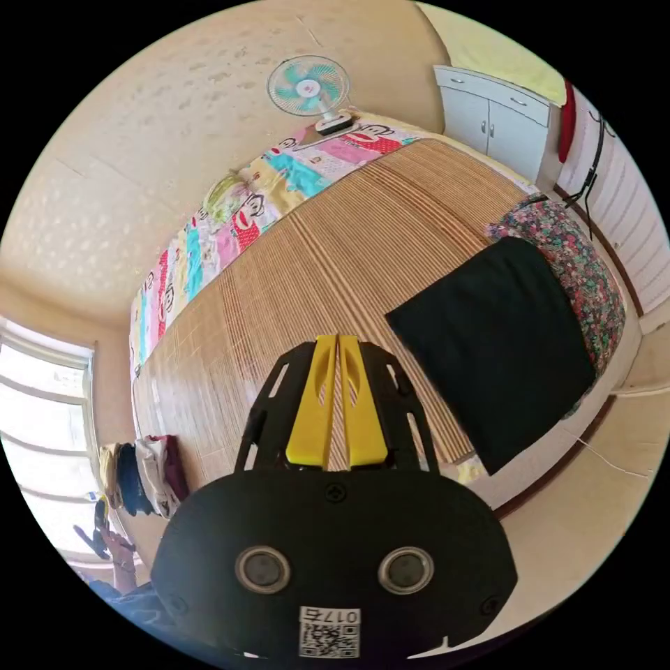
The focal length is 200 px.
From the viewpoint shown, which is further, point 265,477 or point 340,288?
point 340,288

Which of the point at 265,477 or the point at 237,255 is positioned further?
the point at 237,255

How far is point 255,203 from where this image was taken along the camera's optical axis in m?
0.708

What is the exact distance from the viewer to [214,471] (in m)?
0.516

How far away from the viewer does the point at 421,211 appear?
0.399m

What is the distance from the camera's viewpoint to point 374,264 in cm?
42.4

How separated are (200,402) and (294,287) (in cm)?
52.6

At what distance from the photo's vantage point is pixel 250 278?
0.607 m

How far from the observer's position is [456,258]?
1.148ft

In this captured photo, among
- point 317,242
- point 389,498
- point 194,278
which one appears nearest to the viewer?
point 389,498

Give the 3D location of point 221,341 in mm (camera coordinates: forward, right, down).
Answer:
(601, -380, 3)

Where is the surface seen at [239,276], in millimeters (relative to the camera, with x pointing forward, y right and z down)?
(632, -338, -229)

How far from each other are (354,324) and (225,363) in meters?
0.440

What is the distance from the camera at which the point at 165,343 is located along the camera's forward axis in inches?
30.32

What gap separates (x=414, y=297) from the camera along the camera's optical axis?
357 millimetres

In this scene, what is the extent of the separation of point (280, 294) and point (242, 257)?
272mm

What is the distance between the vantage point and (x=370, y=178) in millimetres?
482

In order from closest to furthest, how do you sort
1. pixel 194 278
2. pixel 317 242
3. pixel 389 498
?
pixel 389 498
pixel 317 242
pixel 194 278

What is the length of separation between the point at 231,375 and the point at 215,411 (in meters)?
0.145

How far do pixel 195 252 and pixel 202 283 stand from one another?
28.3 cm

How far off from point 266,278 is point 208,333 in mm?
311

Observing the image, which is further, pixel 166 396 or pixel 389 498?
pixel 166 396

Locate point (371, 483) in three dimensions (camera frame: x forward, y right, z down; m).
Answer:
(0.046, 0.011, 0.040)
